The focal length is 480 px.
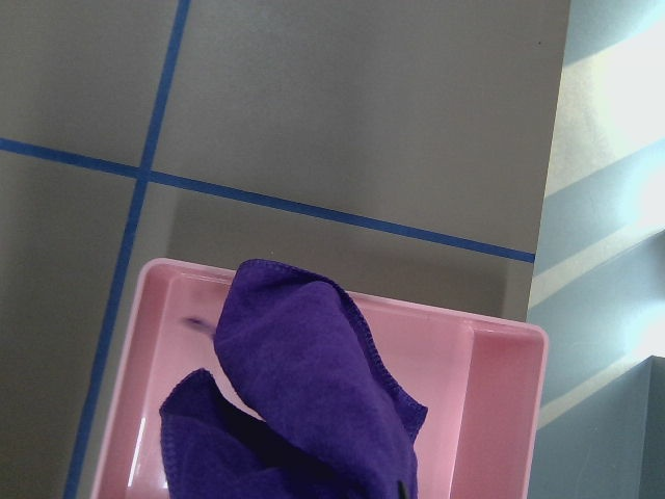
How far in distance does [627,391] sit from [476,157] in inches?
37.34

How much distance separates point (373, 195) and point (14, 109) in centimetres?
32.4

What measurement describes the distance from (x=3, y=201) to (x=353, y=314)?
1.038ft

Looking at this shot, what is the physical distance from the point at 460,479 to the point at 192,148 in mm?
399

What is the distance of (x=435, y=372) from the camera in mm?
471

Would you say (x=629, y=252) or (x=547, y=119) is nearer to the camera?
(x=547, y=119)

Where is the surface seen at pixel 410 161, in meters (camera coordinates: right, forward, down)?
(0.077, 0.482, -0.087)

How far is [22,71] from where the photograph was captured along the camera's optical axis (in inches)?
16.12

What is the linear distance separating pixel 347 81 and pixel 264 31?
91 millimetres

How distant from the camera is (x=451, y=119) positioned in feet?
1.621

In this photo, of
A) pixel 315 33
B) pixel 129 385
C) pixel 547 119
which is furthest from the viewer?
pixel 547 119

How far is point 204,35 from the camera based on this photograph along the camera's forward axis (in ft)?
1.460

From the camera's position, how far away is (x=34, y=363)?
398 mm

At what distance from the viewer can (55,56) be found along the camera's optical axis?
0.416m

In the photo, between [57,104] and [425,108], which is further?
[425,108]

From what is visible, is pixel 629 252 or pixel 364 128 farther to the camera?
pixel 629 252

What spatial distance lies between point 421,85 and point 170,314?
329 millimetres

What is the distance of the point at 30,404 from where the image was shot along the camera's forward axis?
1.298 ft

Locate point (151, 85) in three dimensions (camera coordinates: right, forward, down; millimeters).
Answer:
(-164, 432, -146)

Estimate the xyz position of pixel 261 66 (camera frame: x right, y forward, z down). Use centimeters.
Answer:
(-6.9, 45.5, -17.2)

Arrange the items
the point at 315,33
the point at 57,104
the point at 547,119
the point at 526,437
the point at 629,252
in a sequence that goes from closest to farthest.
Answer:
the point at 526,437 → the point at 57,104 → the point at 315,33 → the point at 547,119 → the point at 629,252

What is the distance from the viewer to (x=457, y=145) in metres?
0.494

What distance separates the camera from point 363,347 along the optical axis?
285mm
